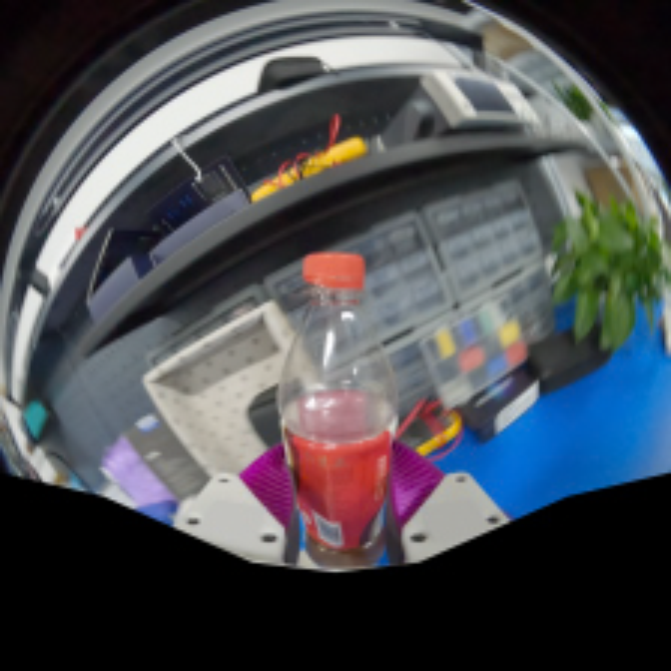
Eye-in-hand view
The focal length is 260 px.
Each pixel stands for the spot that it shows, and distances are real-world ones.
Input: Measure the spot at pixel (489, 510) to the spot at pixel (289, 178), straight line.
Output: 14.9 inches
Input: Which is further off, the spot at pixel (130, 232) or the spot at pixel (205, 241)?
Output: the spot at pixel (130, 232)
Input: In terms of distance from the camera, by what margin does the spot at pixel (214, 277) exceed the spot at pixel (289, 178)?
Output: 9.2 inches
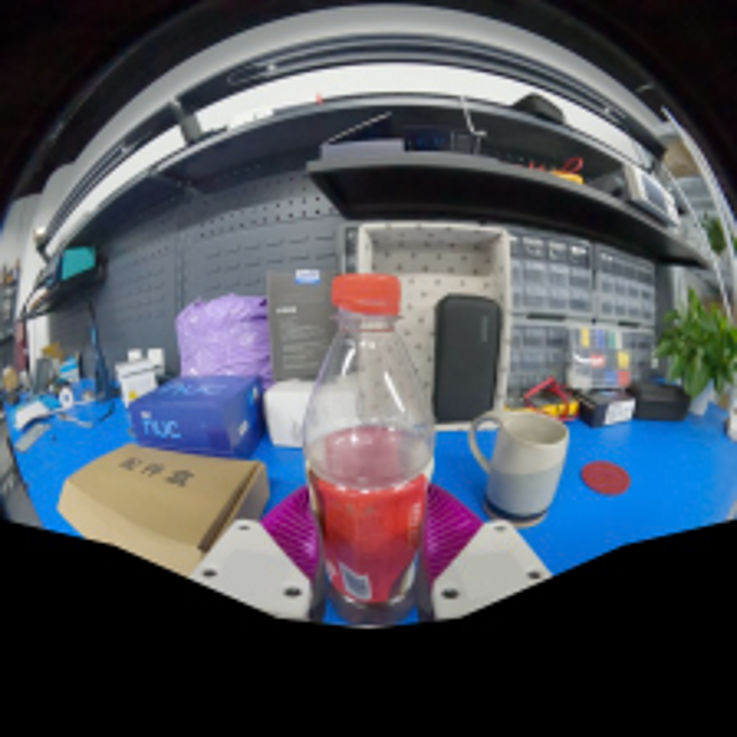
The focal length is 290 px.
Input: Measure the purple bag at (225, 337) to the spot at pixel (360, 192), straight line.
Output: 15.2 inches
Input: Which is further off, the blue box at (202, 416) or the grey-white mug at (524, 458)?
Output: the blue box
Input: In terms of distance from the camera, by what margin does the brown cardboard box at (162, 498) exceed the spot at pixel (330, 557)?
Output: 2.5 inches
